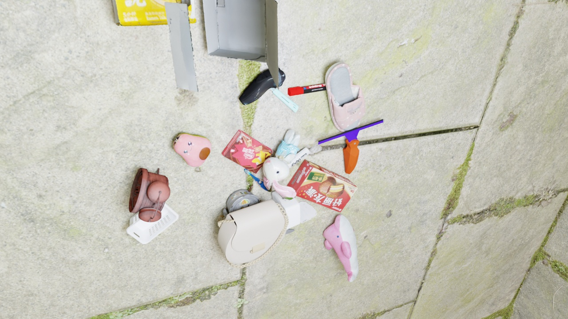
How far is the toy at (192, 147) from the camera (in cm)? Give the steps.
Edges: (172, 146), (211, 146)
Physical span parallel to the image plane ≈ 10.5 cm
Span in pixels = 211 − 172 = 39 px
Focal length ≈ 410 px
Distance = focal length × physical span ÷ span in pixels = 410 × 10.5 ÷ 39 = 110.4 cm
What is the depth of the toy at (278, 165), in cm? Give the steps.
Edges: (288, 129), (284, 197)
Physical span parallel to the image plane ≈ 20.3 cm
Span in pixels = √((288 − 284)² + (197 − 129)²) = 68 px
Distance = focal length × physical span ÷ span in pixels = 410 × 20.3 ÷ 68 = 122.4 cm
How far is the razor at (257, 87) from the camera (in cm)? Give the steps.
Edges: (239, 99), (272, 77)
Physical span parallel to the image plane ≈ 10.8 cm
Span in pixels = √((272 − 239)² + (99 − 77)²) = 40 px
Distance = focal length × physical span ÷ span in pixels = 410 × 10.8 ÷ 40 = 110.7 cm
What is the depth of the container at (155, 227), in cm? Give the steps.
Edges: (131, 236), (169, 206)
Physical span parallel to the image plane ≈ 13.6 cm
Span in pixels = √((169 − 131)² + (236 − 206)²) = 48 px
Distance = focal length × physical span ÷ span in pixels = 410 × 13.6 ÷ 48 = 116.2 cm
